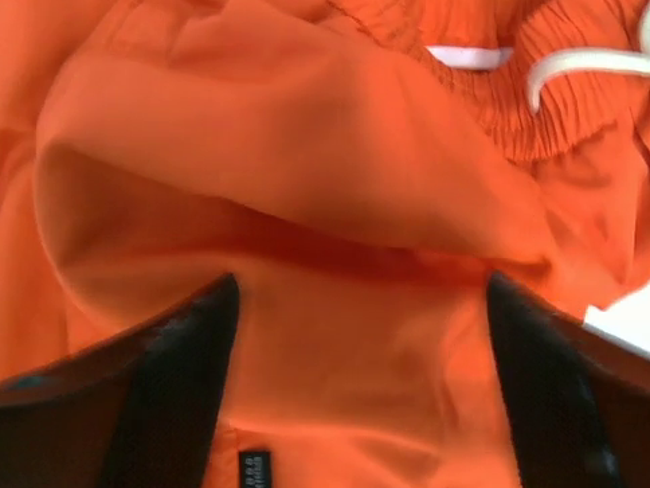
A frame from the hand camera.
### How far does the camera sit from the point at column 102, row 93? Reply in plain English.
It's roughly 13.7 centimeters from the lens.

### How far back from the lens is the point at column 418, row 424? Reply in plain English.
Close to 15.2 centimeters.

### If I'm looking through this camera, how far away is the point at column 431, row 455? Reply in plain English.
Approximately 15.1 centimeters.

### How much extra depth does the point at column 280, row 397 have over the point at column 187, row 183? Reply in plain English.
Roughly 2.3 centimeters.

### Say the depth of the point at column 90, row 252. Reply in plain English.
The camera is 14.6 centimeters from the point at column 90, row 252.

### What distance is the point at column 410, row 269 from the camera at? Reply in plain English.
16.3 centimeters.

